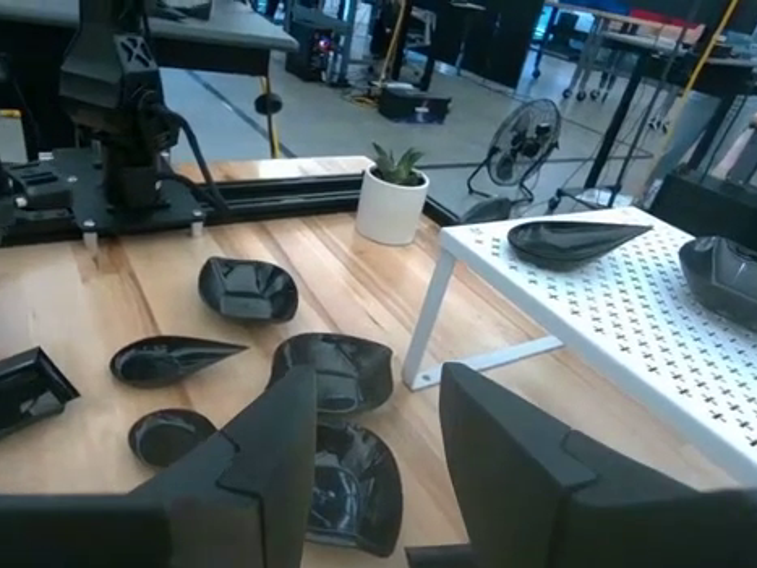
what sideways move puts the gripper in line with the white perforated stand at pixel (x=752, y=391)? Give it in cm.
right 19.2
